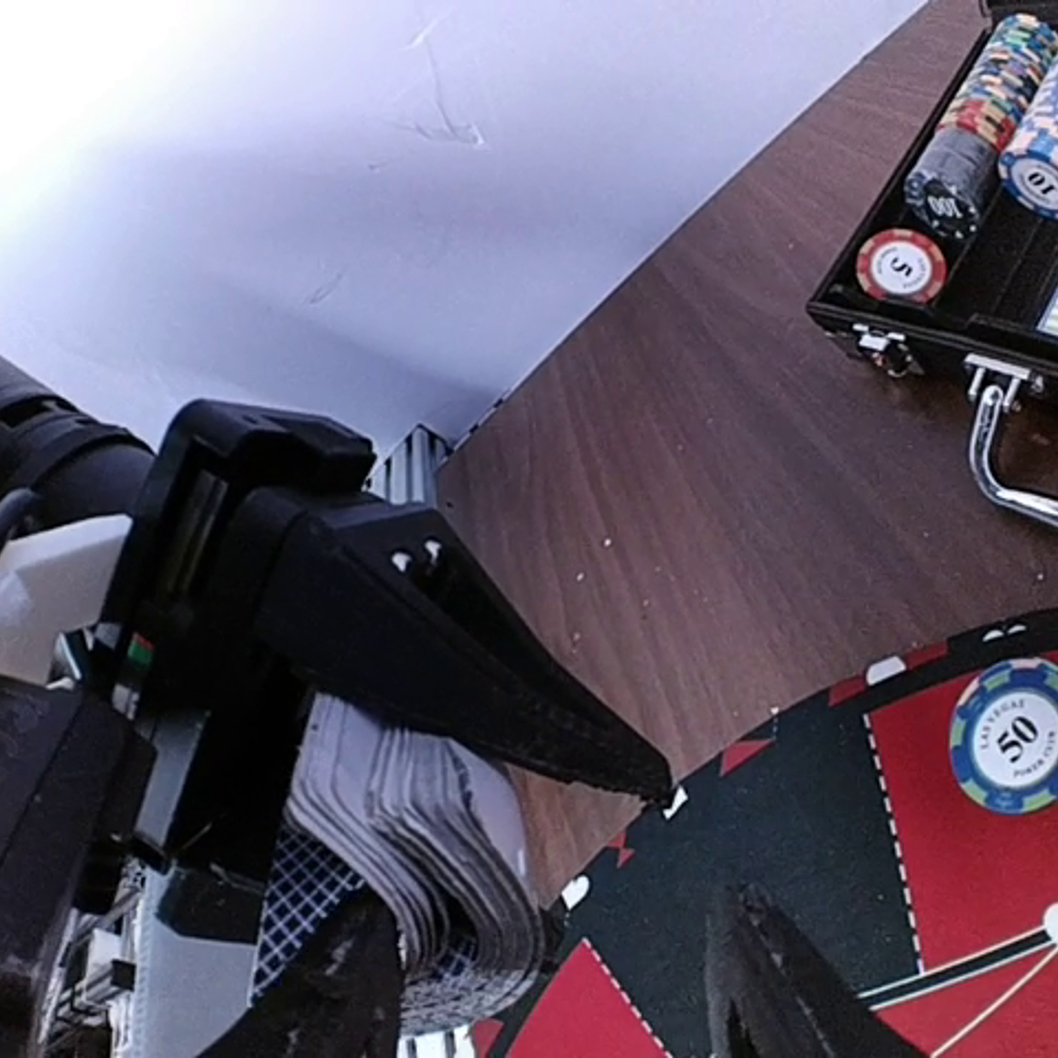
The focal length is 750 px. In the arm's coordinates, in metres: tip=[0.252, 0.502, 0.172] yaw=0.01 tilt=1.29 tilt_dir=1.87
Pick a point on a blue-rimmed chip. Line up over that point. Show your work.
Blue-rimmed chip: pixel (1021, 726)
Spot straight below the gripper: (551, 924)
Offset right in the picture ≈ 0.049 m
Offset up in the picture ≈ 0.050 m
Picture right, in the arm's axes = (cos(yaw), sin(yaw)) = (cos(0.01), sin(0.01)) = (1.000, 0.010)
Picture up, in the arm's axes = (-sin(yaw), cos(yaw)) = (-0.010, 1.000)
Move = offset right × picture right + offset up × picture up = 0.049 × (1.000, 0.010) + 0.050 × (-0.010, 1.000) = (0.049, 0.050) m
Target = tip + move = (0.252, 0.502) + (0.049, 0.050) = (0.301, 0.552) m
Length of the move = √(0.049² + 0.050²) = 0.070 m
Lined up before moving (within 0.02 m)? 0.070 ≥ 0.02, so no
